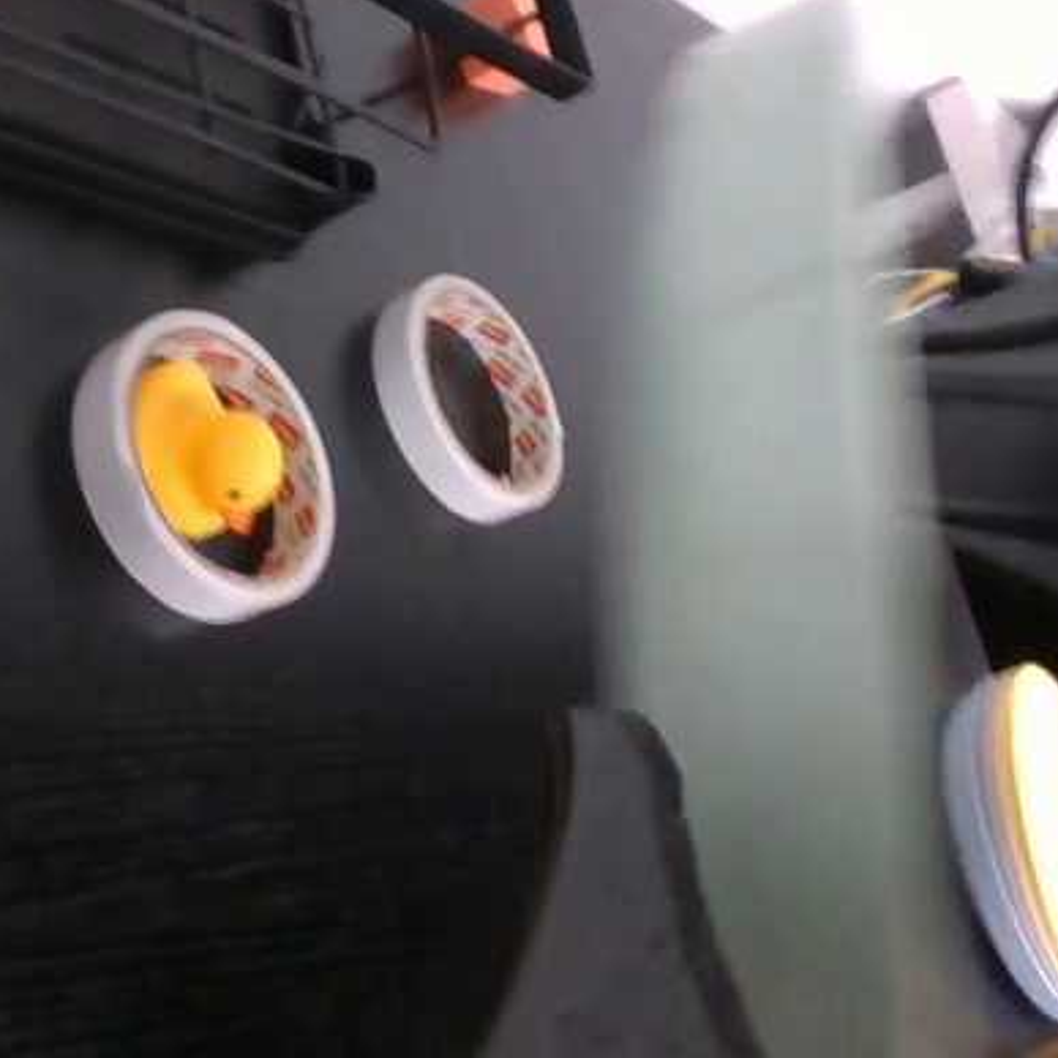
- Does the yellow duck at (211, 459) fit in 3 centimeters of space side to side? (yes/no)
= no
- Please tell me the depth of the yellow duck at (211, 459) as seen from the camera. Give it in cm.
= 48.1
